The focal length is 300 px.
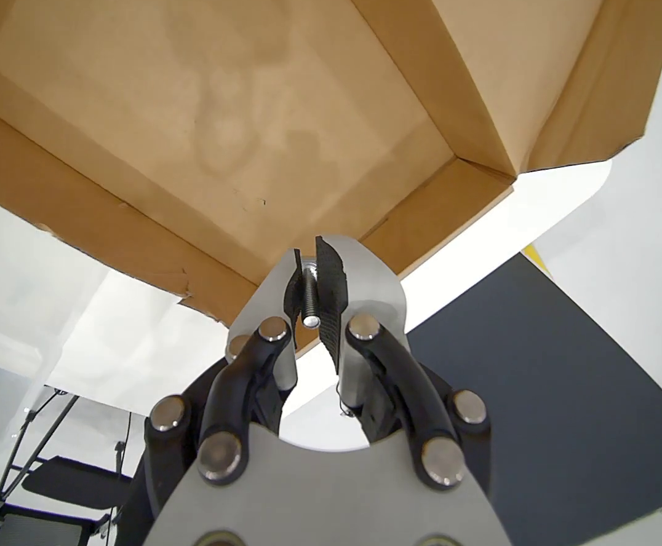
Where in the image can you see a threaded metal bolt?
(308, 301)

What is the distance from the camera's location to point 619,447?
0.56 m

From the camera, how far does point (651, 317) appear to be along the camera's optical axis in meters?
1.36

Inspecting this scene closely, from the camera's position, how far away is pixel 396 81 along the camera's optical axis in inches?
7.50

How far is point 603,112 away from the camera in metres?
0.16

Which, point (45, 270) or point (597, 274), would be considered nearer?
point (45, 270)

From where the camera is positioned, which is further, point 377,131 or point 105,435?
point 105,435

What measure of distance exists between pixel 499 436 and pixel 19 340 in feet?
2.99

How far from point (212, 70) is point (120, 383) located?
0.35 meters

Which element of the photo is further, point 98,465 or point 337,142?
point 98,465

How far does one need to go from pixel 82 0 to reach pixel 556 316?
100.6 cm

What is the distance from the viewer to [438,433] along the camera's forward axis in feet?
0.20

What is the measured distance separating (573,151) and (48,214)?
30.7 cm

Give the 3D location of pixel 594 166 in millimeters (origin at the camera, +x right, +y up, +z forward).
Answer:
(243, 97, 253)

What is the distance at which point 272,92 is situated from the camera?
0.608ft

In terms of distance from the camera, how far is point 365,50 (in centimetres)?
17.7

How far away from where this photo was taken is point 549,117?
0.591ft

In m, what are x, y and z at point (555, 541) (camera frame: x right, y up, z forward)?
(0.442, -0.535, 0.550)

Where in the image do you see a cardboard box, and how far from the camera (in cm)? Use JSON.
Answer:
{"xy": [202, 95], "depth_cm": 18.1}
